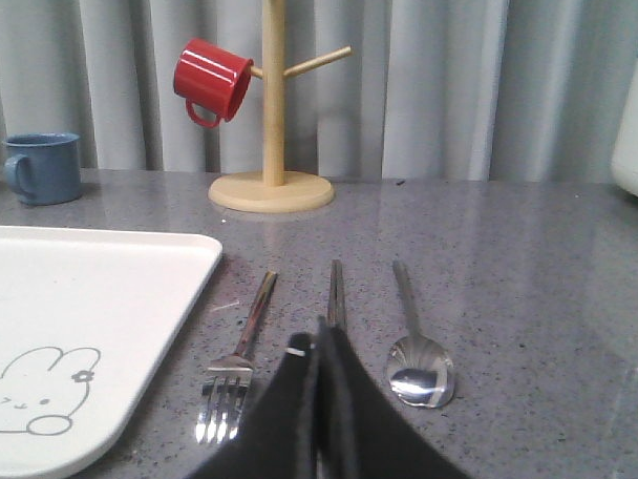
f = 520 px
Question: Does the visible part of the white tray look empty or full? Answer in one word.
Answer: Empty

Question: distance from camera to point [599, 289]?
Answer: approx. 40.1 centimetres

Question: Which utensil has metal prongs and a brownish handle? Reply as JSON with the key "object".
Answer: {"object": "fork"}

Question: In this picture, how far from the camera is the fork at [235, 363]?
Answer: approx. 29.3 centimetres

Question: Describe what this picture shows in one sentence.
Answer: A dark gripper reaches over a speckled grey surface with a fork, a spoon and another partly hidden utensil, beside a white tray with a line-drawn animal face, with a blue mug and a red mug on a wooden stand behind.

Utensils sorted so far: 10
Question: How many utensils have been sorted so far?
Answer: 10 utensils

